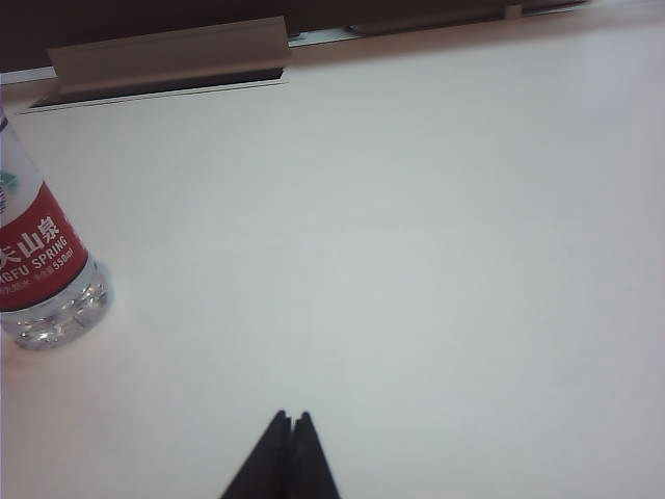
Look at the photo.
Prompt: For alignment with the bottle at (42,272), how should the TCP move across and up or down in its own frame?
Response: 15.7 centimetres left, 6.6 centimetres down.

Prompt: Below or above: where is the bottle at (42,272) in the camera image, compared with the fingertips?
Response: Above.

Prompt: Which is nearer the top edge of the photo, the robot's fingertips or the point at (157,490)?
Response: The robot's fingertips.

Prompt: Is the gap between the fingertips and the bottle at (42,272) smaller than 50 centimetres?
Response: Yes.

